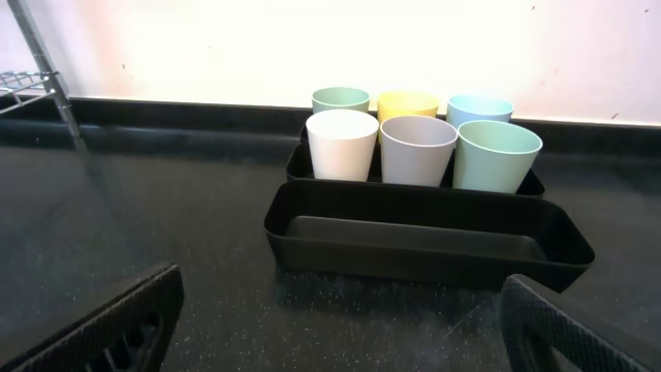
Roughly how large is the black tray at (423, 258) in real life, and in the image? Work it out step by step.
Actual size ≈ 25.9 cm
Edges: (266, 218), (591, 250)
Size in the image = √((591 − 266)² + (250 − 218)²) = 327 px
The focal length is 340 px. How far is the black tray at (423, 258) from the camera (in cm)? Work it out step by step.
Depth = focal length × actual size / size in the image = 340 × 25.9 / 327 = 26.9 cm
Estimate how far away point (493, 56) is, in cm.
41.9
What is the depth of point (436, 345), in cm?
23.9
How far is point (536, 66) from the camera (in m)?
0.42
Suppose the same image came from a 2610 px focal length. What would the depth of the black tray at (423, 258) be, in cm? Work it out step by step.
Depth = focal length × actual size / size in the image = 2610 × 25.9 / 327 = 206.7 cm
